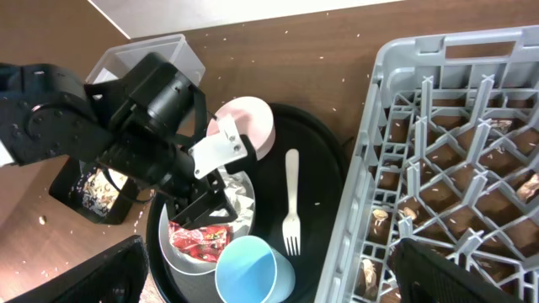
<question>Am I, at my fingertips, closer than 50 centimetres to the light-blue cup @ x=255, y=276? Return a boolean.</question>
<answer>True</answer>
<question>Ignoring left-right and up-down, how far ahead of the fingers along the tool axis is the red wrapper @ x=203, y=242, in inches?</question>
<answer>10.2</answer>
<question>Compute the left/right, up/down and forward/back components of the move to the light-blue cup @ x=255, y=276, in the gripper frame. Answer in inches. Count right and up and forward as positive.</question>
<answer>[-0.6, -9.0, 7.3]</answer>
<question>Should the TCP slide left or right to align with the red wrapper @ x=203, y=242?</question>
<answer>left</answer>
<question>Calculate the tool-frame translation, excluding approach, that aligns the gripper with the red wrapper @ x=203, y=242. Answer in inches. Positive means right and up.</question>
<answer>[-4.0, -9.4]</answer>
